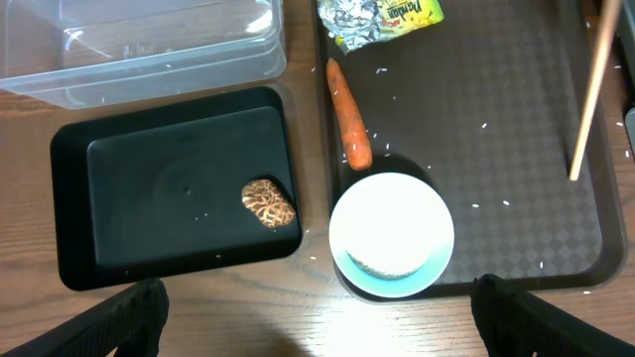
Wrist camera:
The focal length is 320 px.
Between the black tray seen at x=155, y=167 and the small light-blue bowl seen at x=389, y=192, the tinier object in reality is the small light-blue bowl.
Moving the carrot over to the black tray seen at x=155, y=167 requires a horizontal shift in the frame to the left.
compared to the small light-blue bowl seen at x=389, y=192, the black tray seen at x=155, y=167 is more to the left in this shot.
